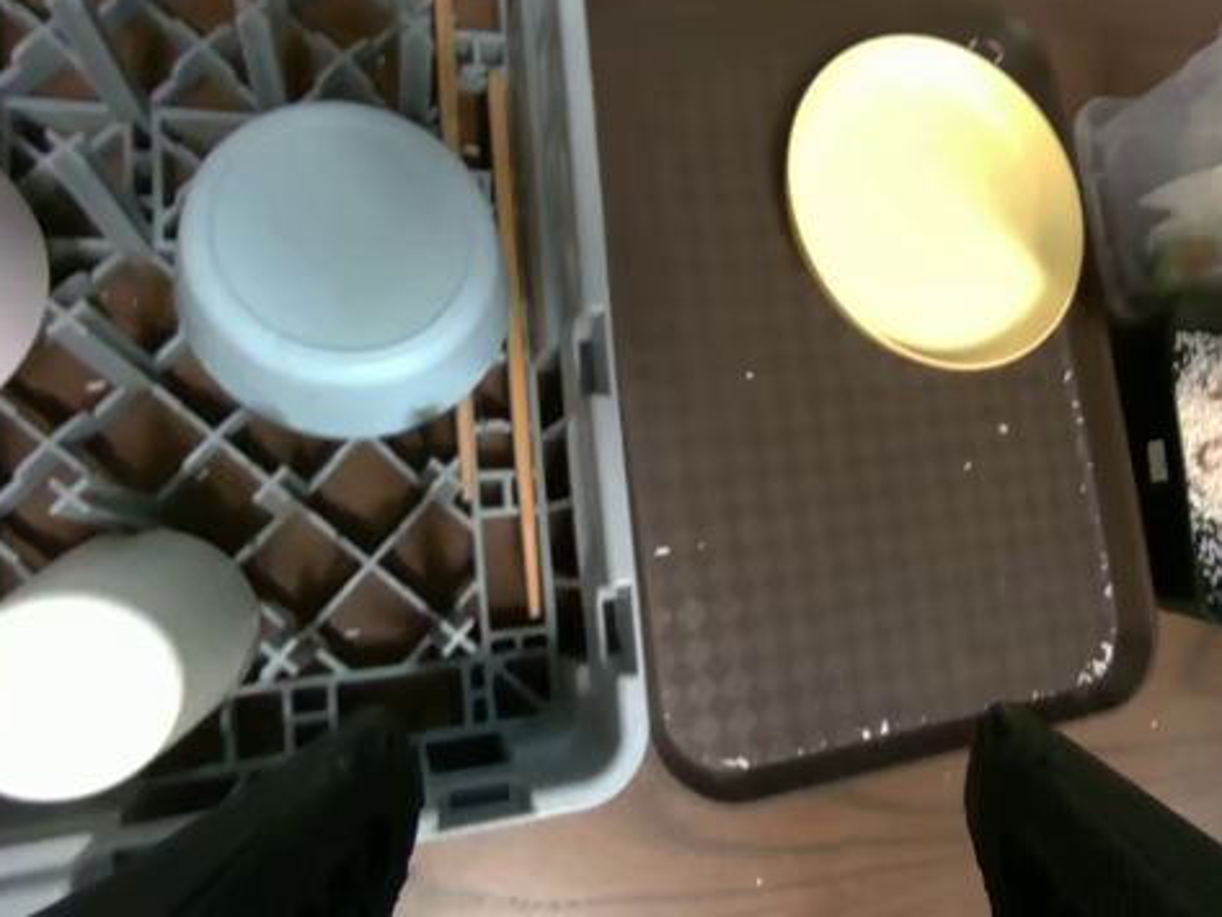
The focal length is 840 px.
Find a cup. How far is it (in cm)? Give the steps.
Pixel: (109, 654)
Endpoints: (31, 579), (159, 751)
Apparent span = √((159 − 31)² + (751 − 579)²) = 214 px
Real span ≈ 5.9 cm
Distance = focal length × real span ÷ apparent span = 840 × 5.9 ÷ 214 = 23.2 cm
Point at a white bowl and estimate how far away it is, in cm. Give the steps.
Pixel: (339, 280)
Endpoints: (342, 104), (342, 437)
Apparent span = 437 − 104 = 333 px
Real span ≈ 11.2 cm
Distance = focal length × real span ÷ apparent span = 840 × 11.2 ÷ 333 = 28.3 cm
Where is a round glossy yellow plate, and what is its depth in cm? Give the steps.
Pixel: (936, 202)
Endpoints: (855, 46), (1011, 358)
Apparent span = √((1011 − 855)² + (358 − 46)²) = 349 px
Real span ≈ 18.8 cm
Distance = focal length × real span ÷ apparent span = 840 × 18.8 ÷ 349 = 45.2 cm
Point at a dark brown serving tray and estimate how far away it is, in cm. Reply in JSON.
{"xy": [890, 551], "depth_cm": 42.6}
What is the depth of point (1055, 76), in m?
0.488
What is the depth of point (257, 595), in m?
0.325
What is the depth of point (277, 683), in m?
0.317
